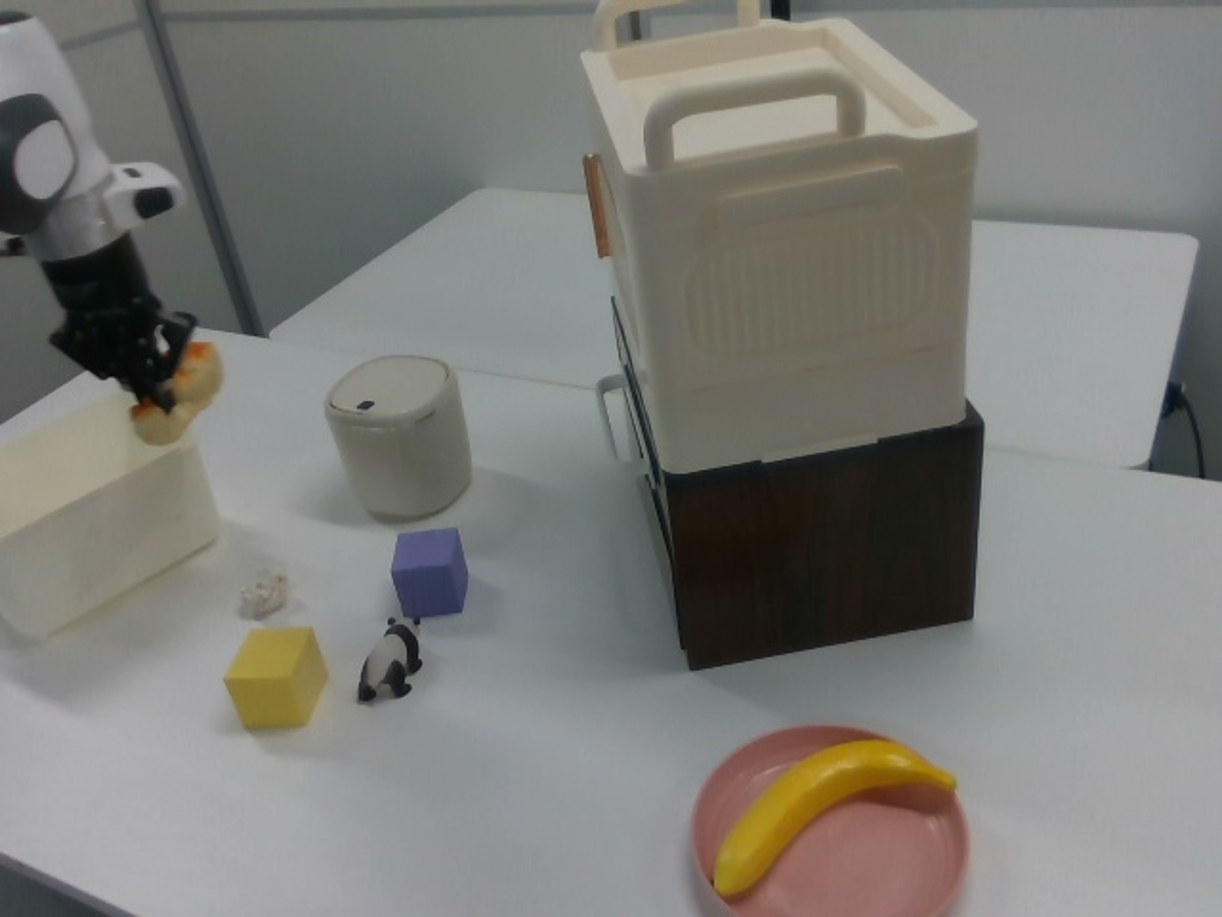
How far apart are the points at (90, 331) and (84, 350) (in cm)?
3.7
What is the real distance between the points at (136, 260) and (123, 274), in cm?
2.1
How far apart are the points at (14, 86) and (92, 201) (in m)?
0.107
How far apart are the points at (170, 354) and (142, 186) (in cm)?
14.8
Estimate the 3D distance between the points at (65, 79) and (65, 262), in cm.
14.7
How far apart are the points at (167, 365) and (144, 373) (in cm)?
2.6
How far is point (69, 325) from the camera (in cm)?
101.0
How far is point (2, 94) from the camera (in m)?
0.809
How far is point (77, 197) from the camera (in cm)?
89.5
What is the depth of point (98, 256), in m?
0.939
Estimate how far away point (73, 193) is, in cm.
89.5
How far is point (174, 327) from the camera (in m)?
0.993
